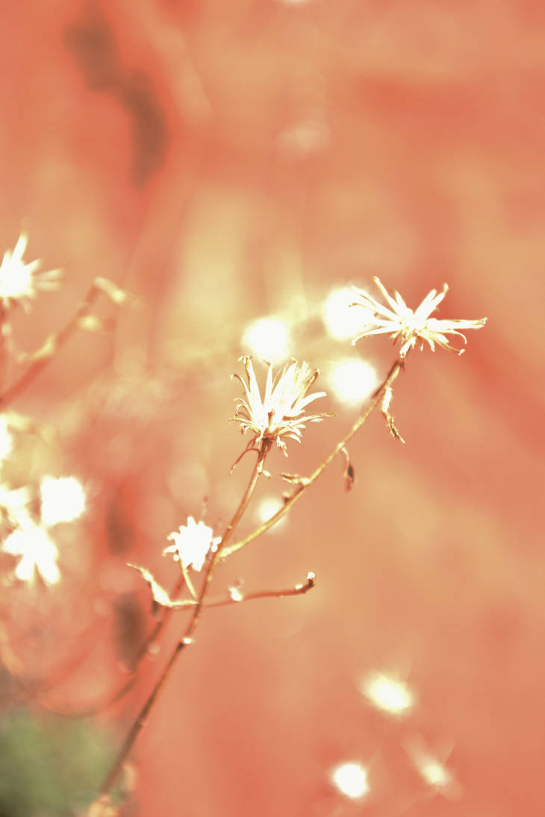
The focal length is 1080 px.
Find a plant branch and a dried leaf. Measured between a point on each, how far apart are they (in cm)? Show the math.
Plant branch: pixel (190, 627), depth ≈ 17.8 cm
Dried leaf: pixel (160, 591), depth ≈ 17.7 cm
Difference across the image ≈ 0.8 cm
Depth difference = 17.8 - 17.7 = 0.1 cm
Total distance = √(difference across the image² + depth difference²) = √(0.8² + 0.1²) = 0.8 cm
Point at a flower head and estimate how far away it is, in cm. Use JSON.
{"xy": [411, 320], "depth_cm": 17.3}
